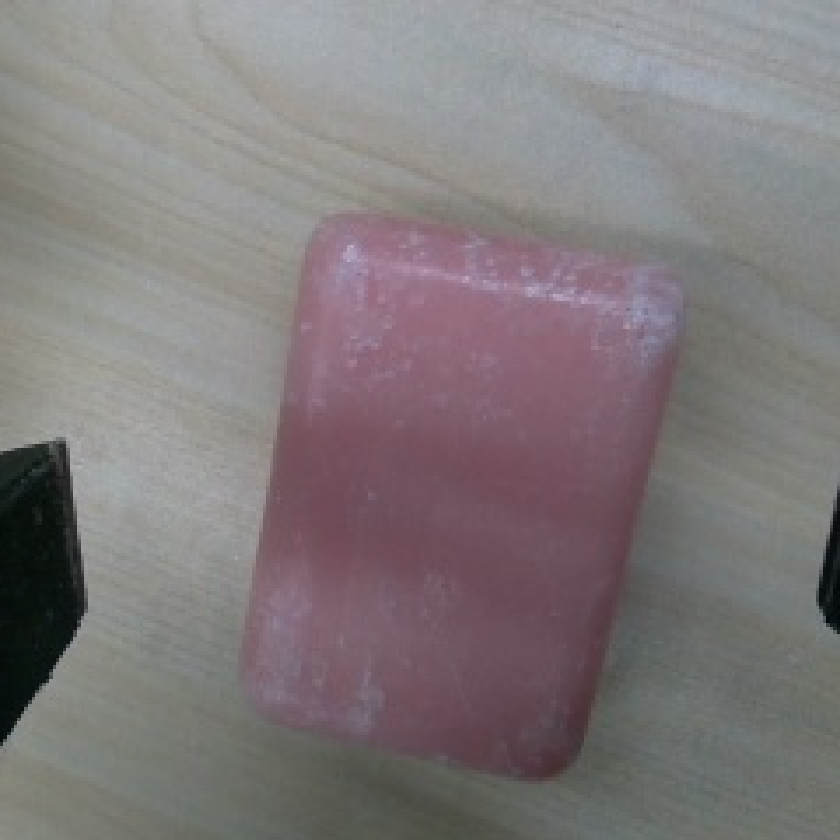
[request] What's the actual width across the pink soap bar, in mm? No need to be exact.
[reply] Just about 50 millimetres.
[request] What's the camera's distance to the pink soap bar, in mm? No need to be exact.
[reply] The depth is 103 millimetres.
[request] Need to know how long the pink soap bar is before moving on. Report lengths in mm. No need to be exact.
[reply] It measures roughly 73 millimetres.
